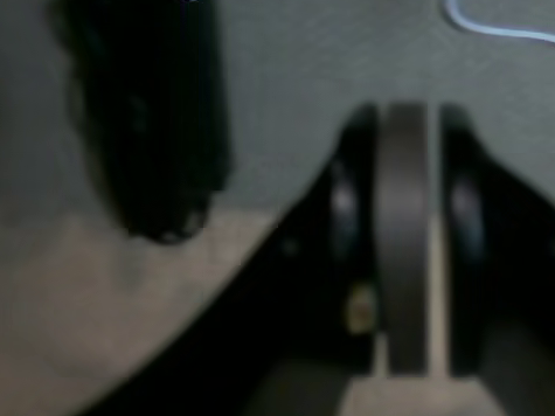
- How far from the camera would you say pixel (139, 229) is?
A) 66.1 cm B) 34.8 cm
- A
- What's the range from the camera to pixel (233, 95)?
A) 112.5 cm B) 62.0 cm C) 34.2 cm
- B
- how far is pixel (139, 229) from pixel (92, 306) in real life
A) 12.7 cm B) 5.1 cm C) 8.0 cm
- A
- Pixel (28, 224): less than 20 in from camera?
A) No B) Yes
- A
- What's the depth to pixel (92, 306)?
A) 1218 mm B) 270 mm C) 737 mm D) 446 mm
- C
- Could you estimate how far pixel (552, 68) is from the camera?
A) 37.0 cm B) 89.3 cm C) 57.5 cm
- C
